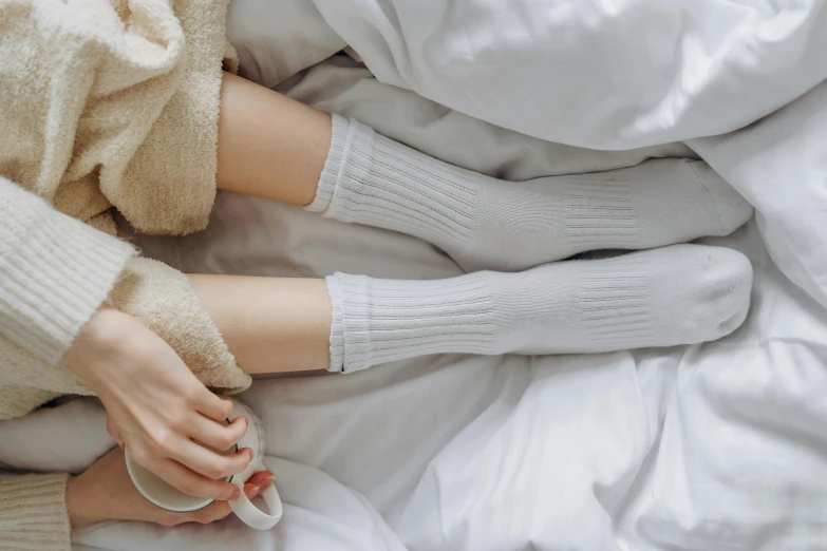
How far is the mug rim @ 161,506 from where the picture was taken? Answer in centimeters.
72.7

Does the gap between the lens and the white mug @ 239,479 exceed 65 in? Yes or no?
no

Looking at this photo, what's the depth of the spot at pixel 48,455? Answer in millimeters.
809

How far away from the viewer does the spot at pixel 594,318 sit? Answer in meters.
0.806

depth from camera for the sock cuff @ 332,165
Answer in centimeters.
77.3

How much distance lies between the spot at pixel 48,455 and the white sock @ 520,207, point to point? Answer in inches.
16.9

